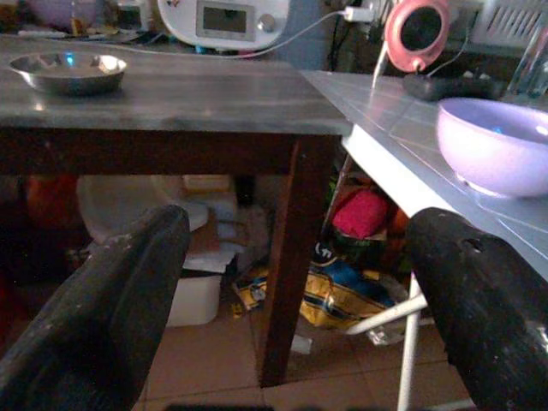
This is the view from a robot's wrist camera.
Q: What's the 3D distance point (x=305, y=157) to the wooden desk near (x=295, y=257)? A rough figure will do.
A: 0.20 m.
Q: What's the 3D distance point (x=168, y=181) to point (x=486, y=32)? A rough figure will do.
A: 0.88 m.
Q: What's the 3D distance point (x=123, y=289) to point (x=409, y=236)? A rough figure will do.
A: 0.08 m.
Q: What's the 3D distance point (x=487, y=226) to point (x=476, y=300)? A rough figure will do.
A: 0.25 m.
Q: How far is the wooden desk near (x=295, y=257) from where the picture was taken? A rough figure will do.
A: 0.62 m.
Q: What's the depth of point (x=487, y=226) in this frame? A rough figure will do.
A: 0.29 m.
